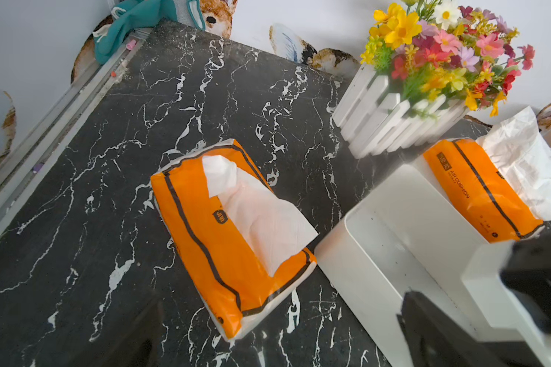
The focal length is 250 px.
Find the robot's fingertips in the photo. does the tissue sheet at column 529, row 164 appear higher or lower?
higher
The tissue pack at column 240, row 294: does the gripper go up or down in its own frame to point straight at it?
down
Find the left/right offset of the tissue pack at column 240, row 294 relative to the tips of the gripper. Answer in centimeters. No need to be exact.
4 to the left
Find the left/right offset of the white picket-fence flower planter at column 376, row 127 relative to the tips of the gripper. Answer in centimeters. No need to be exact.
13 to the right
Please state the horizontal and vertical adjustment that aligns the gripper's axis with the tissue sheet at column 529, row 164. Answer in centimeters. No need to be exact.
32 to the right, 6 down
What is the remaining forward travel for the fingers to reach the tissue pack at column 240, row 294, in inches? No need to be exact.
3
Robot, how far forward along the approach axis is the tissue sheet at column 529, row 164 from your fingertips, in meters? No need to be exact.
0.23
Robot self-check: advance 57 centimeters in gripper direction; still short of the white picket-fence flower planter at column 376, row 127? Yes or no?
no
